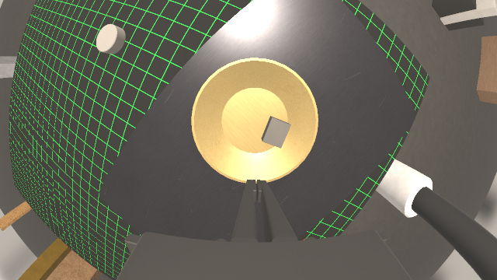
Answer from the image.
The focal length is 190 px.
Operator: If we only count the gripper's forward direction, how far is the cylinder at pixel (110, 39) from the fingertips?
Robot: about 0.089 m
Operator: Sideways and up-down adjustment to point the claw at the cylinder at pixel (110, 39)?
Robot: left: 0.184 m, up: 0.146 m
Operator: Which direction, up or down in its own view, must the hand go to point right at the spot at (402, 97)?
Robot: up
